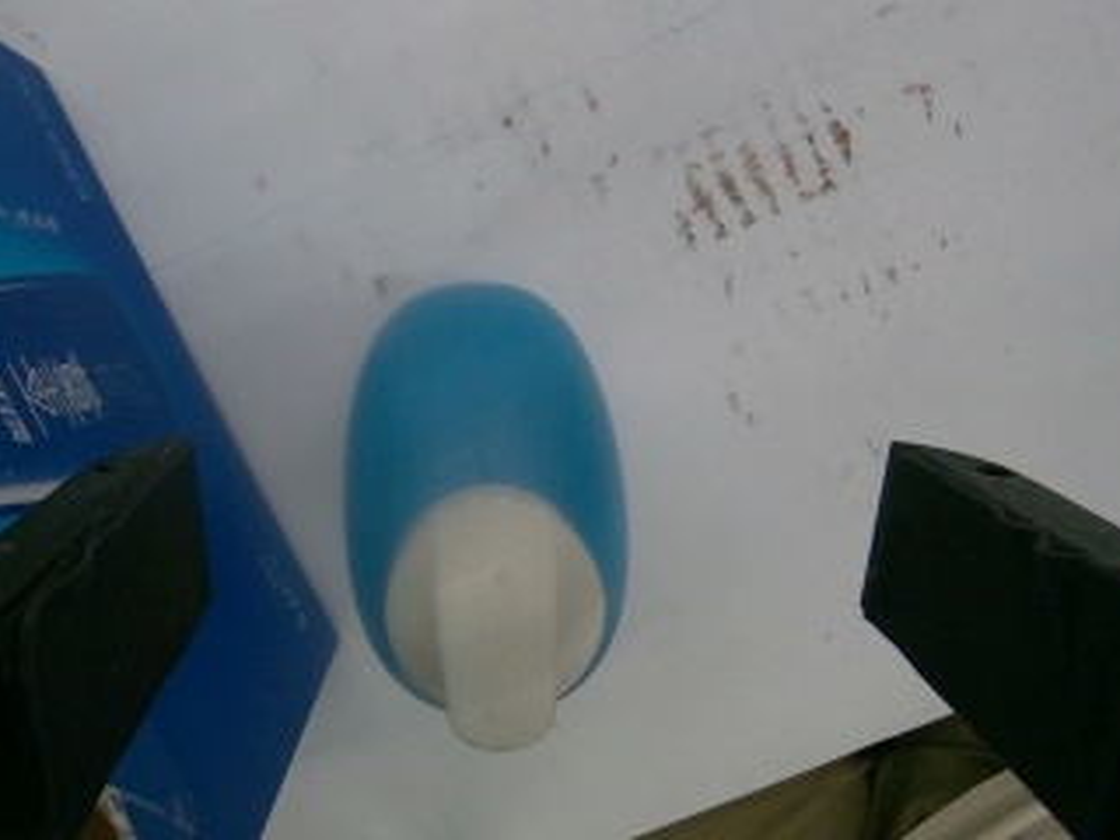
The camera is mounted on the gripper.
**the white cap, width
Tell me briefly.**
The white cap has a width of 3.2 centimeters.

**The blue bottle is how far from the camera? Tell me briefly.**
From where the picture was taken, the blue bottle is about 11.0 centimeters away.

